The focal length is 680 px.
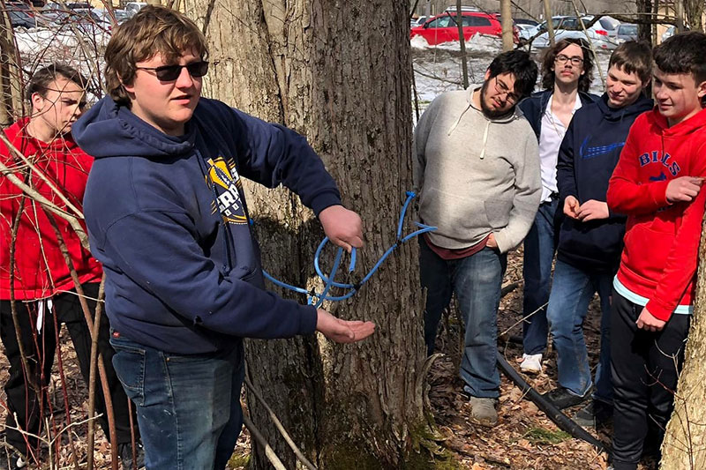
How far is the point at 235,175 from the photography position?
6.90 ft

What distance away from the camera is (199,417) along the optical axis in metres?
2.04

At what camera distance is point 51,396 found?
174 inches

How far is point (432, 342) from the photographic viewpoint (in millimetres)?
4016

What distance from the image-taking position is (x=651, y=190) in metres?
2.89

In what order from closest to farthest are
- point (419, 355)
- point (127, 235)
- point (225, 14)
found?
point (127, 235), point (225, 14), point (419, 355)

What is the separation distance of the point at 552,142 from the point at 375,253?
205 cm

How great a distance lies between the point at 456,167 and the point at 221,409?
1992mm

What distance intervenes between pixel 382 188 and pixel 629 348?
1378 mm

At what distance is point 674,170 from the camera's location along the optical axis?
289cm

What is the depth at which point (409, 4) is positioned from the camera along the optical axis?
2777mm

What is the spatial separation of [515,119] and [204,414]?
7.86 feet

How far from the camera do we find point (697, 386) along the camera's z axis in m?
2.56

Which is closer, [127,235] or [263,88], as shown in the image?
[127,235]

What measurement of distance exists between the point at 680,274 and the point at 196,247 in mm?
2011

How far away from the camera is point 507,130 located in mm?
3619

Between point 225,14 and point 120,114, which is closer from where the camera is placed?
point 120,114

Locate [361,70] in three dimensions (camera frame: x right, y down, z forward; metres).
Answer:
(0.03, -0.62, 2.56)

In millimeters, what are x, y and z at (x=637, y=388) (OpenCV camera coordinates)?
(1305, 704, 3121)

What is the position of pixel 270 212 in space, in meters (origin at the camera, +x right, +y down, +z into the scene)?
(-0.32, -0.09, 2.64)

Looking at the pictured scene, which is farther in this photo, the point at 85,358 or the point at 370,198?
the point at 85,358

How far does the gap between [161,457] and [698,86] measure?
2491 mm

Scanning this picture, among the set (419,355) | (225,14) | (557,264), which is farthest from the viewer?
(557,264)
